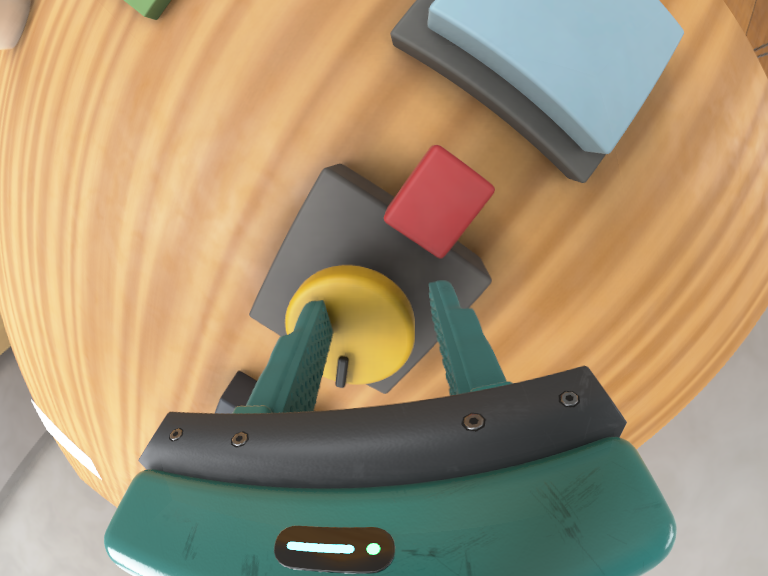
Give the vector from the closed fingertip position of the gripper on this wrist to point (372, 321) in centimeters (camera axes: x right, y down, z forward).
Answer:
(-0.3, 0.6, 0.1)

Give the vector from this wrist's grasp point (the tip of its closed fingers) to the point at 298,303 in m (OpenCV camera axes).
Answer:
(-0.040, -0.002, 0.000)

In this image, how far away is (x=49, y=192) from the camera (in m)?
0.22

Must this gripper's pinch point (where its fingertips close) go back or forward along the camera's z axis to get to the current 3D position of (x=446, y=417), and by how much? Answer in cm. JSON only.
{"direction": "back", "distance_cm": 9.5}

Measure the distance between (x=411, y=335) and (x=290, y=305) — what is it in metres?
0.06

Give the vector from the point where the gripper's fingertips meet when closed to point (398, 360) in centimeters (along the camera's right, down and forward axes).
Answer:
(1.0, 2.8, 1.1)

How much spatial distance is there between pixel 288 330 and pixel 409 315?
0.213 feet

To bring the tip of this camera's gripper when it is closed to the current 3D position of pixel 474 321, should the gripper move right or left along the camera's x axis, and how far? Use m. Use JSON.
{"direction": "right", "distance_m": 0.035}

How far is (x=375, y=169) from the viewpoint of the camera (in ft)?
0.64

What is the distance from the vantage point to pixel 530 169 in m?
0.18

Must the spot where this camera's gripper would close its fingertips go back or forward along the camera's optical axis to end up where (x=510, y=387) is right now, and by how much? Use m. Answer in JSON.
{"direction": "back", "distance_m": 0.091}

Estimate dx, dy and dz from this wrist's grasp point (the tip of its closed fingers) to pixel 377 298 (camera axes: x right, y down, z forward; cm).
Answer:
(-0.1, -0.5, -0.5)

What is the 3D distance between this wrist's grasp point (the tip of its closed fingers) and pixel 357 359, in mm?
33

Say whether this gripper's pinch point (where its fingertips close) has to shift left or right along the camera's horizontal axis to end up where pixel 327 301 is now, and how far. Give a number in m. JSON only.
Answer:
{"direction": "left", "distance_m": 0.025}

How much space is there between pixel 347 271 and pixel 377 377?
0.206 feet

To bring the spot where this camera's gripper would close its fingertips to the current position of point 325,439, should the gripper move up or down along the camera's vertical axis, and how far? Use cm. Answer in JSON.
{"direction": "down", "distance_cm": 2.0}

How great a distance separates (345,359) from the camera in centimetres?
16.0

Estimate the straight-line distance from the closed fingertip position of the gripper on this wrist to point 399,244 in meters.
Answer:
0.04

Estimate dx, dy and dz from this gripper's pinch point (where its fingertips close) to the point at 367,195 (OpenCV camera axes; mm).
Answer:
(-7, -61, 14)

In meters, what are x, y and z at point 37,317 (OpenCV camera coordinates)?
(-0.654, 0.056, 0.326)
